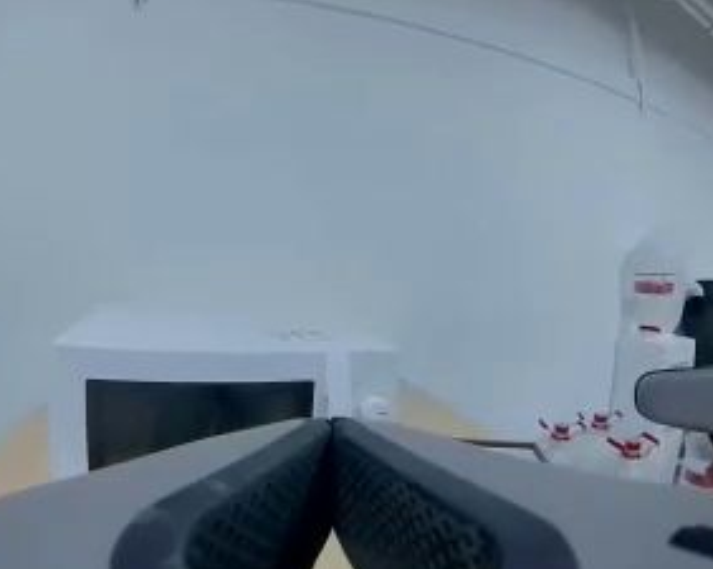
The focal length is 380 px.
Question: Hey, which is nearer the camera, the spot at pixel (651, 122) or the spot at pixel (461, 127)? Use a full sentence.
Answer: Measured from the camera, the closer of the spot at pixel (651, 122) and the spot at pixel (461, 127) is the spot at pixel (461, 127).

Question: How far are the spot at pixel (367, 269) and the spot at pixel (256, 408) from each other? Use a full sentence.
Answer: The Euclidean distance from the spot at pixel (367, 269) to the spot at pixel (256, 408) measures 1.01 m.

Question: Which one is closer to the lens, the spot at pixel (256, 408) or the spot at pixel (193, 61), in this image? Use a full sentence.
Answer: The nearer to the camera, of the spot at pixel (256, 408) and the spot at pixel (193, 61), is the spot at pixel (256, 408).

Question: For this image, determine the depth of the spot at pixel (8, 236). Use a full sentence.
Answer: The distance between the lens and the spot at pixel (8, 236) is 1.03 m.

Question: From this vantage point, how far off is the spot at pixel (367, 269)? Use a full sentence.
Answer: From the lens, the spot at pixel (367, 269) is about 1.45 m away.

